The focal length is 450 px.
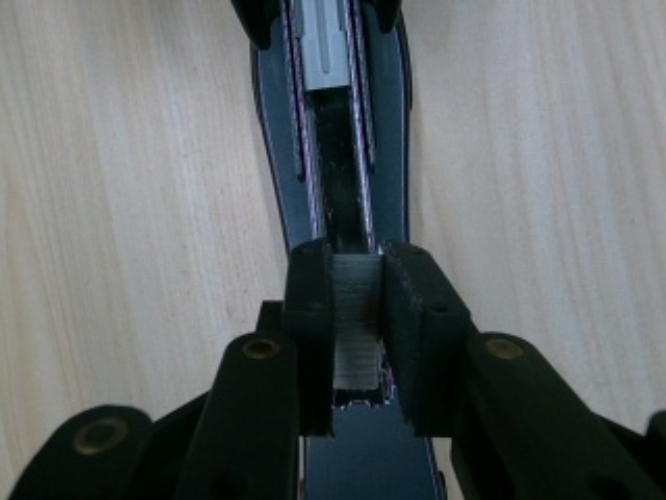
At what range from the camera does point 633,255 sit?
0.159 meters

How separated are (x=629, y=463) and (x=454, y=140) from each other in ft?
0.415

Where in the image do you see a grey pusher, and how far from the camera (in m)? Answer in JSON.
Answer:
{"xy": [327, 40], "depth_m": 0.120}

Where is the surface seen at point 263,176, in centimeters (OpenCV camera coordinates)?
(-2.6, -2.7, 16.5)

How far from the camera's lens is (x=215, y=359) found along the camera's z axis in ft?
0.553

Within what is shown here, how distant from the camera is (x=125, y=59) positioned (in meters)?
0.166

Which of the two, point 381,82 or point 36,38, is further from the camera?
point 36,38

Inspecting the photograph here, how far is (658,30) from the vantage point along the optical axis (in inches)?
6.12

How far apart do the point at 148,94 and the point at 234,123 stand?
0.035 metres

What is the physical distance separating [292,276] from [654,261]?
13.8 cm

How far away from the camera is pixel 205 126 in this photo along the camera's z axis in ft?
0.543

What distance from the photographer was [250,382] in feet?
0.211

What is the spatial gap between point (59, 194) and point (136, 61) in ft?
0.194

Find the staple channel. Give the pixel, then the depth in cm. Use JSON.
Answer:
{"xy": [340, 134], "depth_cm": 12.2}

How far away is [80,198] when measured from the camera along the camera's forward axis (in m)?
0.169

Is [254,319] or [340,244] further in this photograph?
[254,319]

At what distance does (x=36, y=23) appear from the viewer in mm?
168

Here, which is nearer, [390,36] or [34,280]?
[390,36]

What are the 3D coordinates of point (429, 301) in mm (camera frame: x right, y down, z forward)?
(17, 9, 79)
